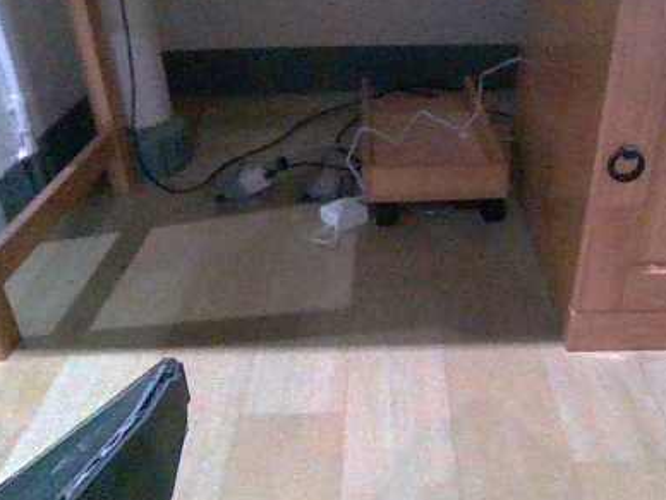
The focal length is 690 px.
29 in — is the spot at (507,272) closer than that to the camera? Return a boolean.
False
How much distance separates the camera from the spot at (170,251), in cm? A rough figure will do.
120
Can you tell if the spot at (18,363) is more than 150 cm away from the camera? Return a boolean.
False
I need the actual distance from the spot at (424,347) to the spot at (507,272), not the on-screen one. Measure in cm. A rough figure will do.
23
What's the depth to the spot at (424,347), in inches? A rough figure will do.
37
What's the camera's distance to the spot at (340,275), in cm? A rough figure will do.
111
